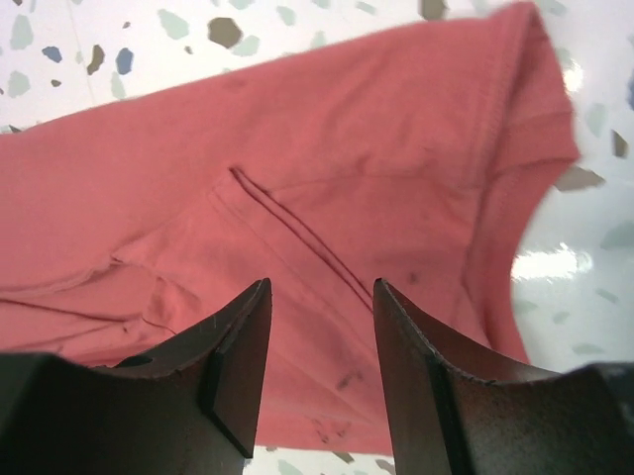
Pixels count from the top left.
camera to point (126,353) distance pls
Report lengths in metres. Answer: ~0.289 metres
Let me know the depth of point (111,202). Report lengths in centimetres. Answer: ~26.4 centimetres
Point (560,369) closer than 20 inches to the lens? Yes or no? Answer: yes
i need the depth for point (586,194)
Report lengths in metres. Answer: ~0.184 metres
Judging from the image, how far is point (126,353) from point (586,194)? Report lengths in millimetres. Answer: ~312 millimetres
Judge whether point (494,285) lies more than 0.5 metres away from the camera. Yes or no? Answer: no
